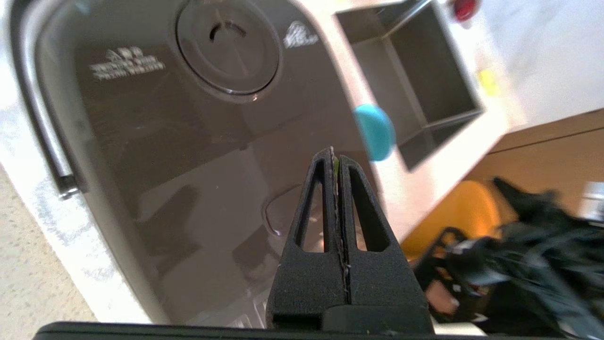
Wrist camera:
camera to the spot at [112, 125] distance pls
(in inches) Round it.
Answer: 9
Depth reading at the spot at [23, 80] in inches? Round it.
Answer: 10
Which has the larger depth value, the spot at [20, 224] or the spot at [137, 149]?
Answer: spot at [20, 224]
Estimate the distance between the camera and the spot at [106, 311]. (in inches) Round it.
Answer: 13
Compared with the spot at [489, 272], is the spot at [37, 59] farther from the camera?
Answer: no
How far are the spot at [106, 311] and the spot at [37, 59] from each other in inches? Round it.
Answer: 10
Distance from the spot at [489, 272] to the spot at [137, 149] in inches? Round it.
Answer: 22
